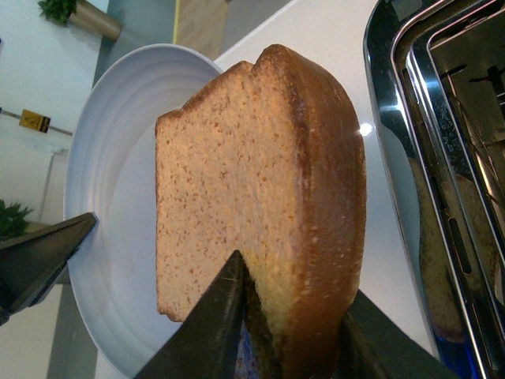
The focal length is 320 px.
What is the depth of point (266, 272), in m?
0.077
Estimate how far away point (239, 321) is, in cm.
8.3
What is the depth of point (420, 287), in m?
0.128
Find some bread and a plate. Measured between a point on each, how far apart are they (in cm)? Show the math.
Bread: pixel (260, 157), depth ≈ 8.5 cm
Plate: pixel (153, 79), depth ≈ 20.1 cm
Offset across the image ≈ 9.1 cm
Depth offset = 20.1 − 8.5 = 11.6 cm
Total distance = √(offset across the image² + depth offset²) = √(9.1² + 11.6²) = 14.7 cm
